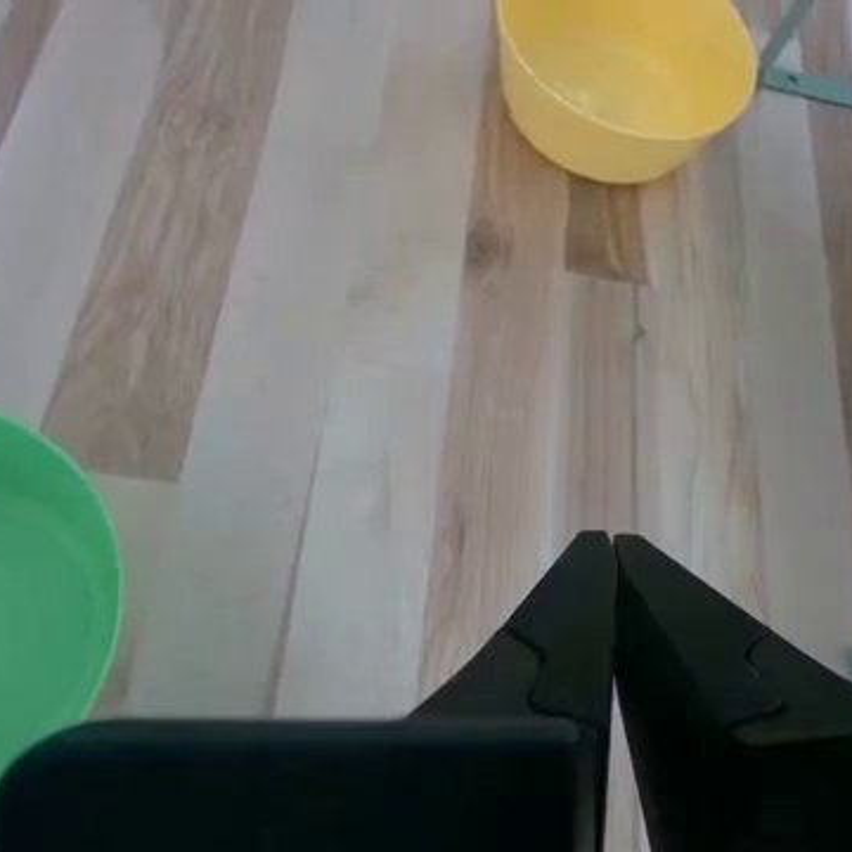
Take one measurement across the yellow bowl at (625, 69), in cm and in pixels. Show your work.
Physical size ~ 11.0 cm
Opposite edges: (502, 92), (753, 92)
Size in pixels = 753 - 502 = 251 px
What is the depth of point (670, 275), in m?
0.35
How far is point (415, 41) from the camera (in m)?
0.36
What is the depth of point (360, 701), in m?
0.25
